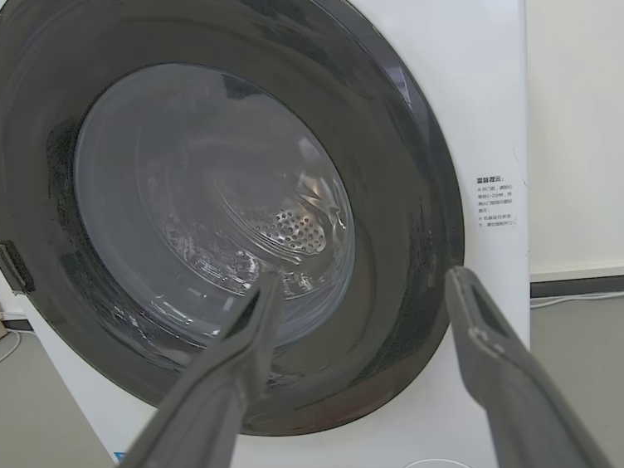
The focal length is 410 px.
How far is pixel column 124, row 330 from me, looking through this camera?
About 45.8 centimeters
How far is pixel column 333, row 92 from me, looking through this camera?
About 27.6 centimeters
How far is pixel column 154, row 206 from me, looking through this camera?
About 43.1 centimeters
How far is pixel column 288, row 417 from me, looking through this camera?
About 41.7 centimeters
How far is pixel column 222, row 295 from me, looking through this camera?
About 44.9 centimeters
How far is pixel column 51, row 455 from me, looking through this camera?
About 74.3 centimeters
